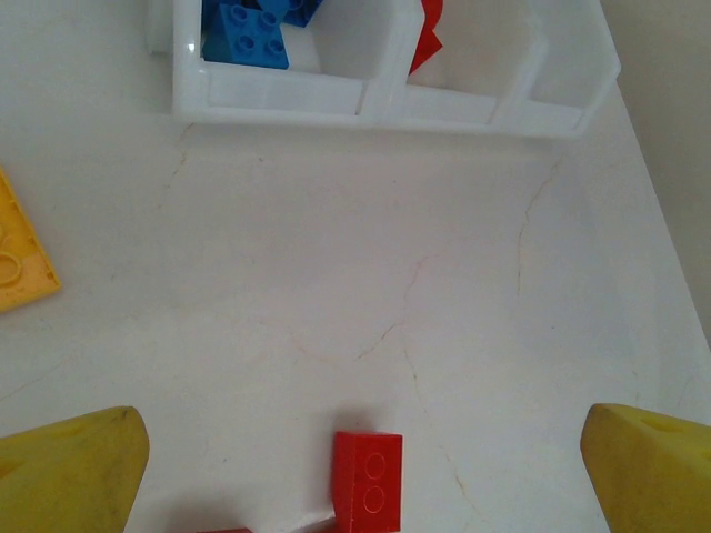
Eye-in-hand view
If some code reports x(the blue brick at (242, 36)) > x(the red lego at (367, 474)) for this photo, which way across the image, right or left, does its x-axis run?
left
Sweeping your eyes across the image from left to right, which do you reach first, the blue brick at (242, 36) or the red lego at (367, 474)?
the blue brick
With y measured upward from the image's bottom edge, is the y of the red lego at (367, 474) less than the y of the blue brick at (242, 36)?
yes
